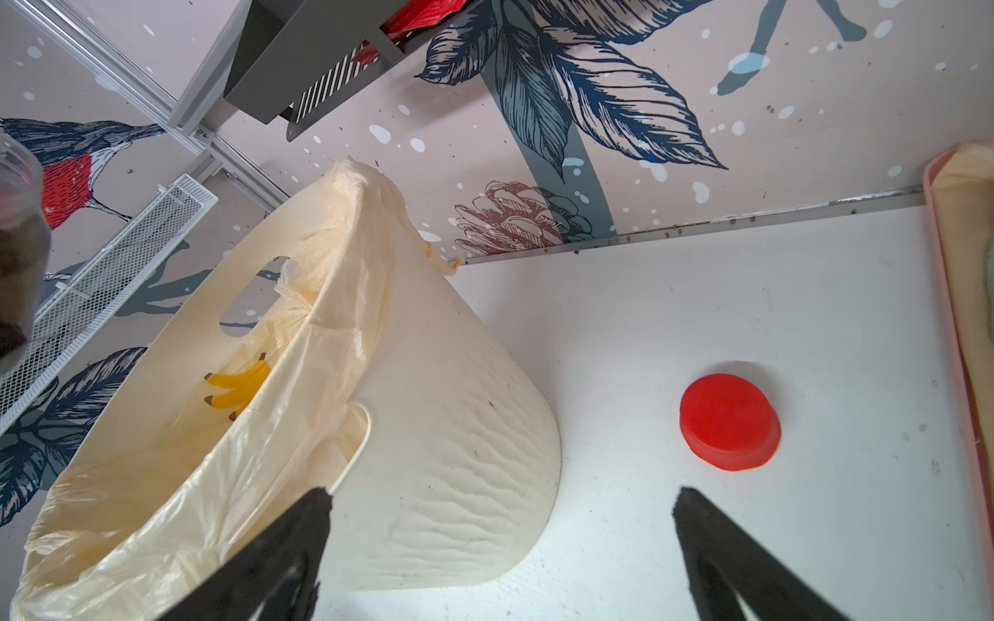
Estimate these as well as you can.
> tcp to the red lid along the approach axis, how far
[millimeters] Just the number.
151
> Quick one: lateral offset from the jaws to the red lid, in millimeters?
184 right
